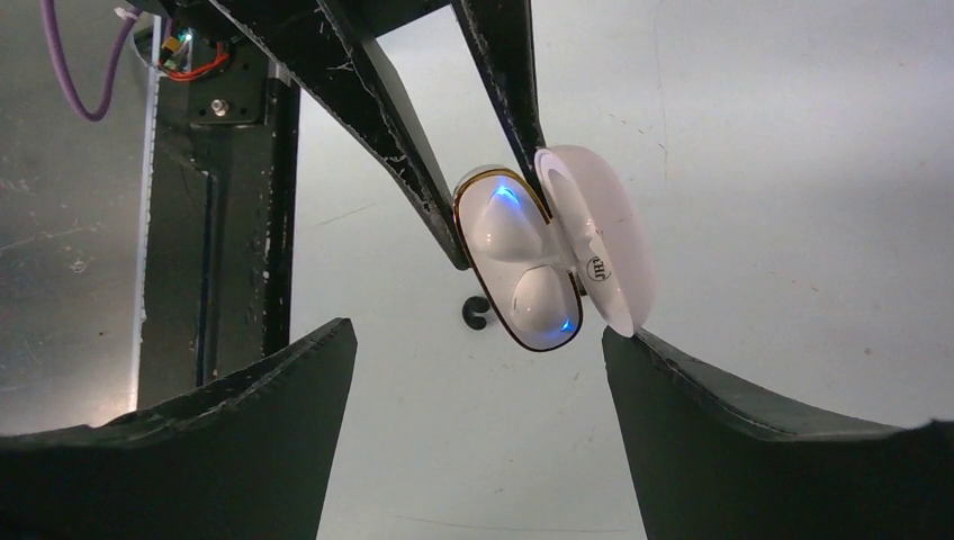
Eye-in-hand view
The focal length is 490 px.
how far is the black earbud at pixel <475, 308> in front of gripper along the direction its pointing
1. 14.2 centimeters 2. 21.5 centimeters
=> 1. 14.2 centimeters
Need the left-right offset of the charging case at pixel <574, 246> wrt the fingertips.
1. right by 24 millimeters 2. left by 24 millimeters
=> 1. right by 24 millimeters
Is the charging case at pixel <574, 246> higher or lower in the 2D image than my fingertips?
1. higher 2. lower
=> 1. higher
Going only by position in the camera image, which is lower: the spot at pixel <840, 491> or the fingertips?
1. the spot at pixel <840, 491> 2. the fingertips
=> 1. the spot at pixel <840, 491>
